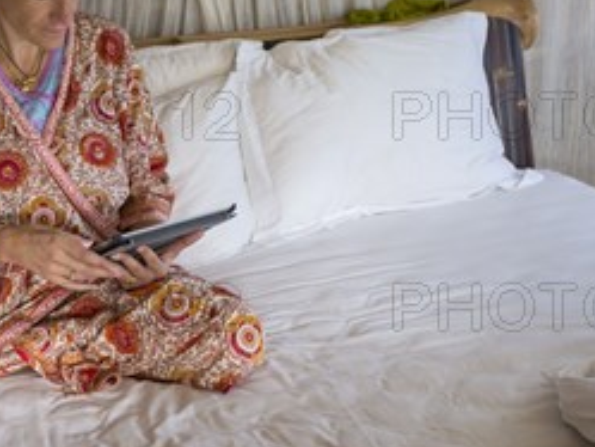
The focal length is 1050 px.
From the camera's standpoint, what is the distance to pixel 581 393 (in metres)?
1.65

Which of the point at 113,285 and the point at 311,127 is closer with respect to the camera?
the point at 113,285

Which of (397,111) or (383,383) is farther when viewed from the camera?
(397,111)

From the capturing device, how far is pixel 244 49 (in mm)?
2569

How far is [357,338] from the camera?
6.61 feet

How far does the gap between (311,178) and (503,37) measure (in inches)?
29.9

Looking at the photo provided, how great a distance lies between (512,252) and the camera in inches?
93.9

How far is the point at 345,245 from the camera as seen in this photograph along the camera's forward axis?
2.43 m

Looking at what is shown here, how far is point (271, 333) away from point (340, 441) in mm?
422

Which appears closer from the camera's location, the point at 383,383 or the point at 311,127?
the point at 383,383

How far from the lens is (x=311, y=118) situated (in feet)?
8.20

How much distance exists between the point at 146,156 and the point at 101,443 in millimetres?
623

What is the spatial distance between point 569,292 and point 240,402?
769 millimetres

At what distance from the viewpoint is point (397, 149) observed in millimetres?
2598

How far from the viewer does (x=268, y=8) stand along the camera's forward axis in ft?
9.06

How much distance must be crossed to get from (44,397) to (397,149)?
1.16m

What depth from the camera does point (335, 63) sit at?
102 inches

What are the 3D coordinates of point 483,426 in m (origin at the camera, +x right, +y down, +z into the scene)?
(0.28, 0.31, 1.70)

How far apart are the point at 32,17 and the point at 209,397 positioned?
736mm

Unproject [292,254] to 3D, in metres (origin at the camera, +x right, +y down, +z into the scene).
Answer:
(-0.01, 0.07, 2.39)

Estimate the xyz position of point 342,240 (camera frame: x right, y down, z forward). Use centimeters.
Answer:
(10, 4, 246)
